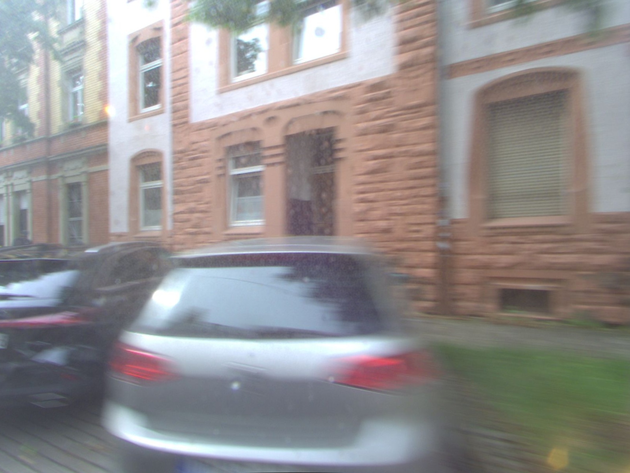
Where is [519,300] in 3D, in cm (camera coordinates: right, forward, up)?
(344, 671, -104)

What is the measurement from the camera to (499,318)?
664cm

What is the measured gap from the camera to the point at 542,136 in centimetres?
664

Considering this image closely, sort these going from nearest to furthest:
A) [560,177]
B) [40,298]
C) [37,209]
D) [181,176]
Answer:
[40,298] → [560,177] → [181,176] → [37,209]

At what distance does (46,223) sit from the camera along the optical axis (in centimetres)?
1358

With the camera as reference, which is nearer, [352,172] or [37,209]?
[352,172]

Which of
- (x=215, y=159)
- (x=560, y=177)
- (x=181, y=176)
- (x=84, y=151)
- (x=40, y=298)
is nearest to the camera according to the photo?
(x=40, y=298)

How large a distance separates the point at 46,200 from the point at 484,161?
566 inches

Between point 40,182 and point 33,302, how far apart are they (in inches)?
547

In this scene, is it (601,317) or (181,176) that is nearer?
(601,317)

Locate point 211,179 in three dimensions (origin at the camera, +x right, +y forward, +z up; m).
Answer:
(-2.63, 9.63, 1.37)

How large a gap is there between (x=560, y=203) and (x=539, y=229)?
0.54m

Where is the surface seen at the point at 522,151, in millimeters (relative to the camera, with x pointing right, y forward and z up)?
(3492, 6776, 1369)

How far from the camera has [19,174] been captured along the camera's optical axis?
14.5m

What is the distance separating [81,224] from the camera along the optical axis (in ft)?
42.9

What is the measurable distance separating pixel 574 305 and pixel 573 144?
2416 mm

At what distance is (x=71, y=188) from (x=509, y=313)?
1390cm

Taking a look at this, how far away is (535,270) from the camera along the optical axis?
645 cm

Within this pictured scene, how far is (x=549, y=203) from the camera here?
6.59 metres

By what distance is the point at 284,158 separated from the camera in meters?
8.61

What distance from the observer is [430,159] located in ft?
23.2

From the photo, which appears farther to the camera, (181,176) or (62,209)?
(62,209)

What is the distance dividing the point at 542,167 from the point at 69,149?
46.4ft
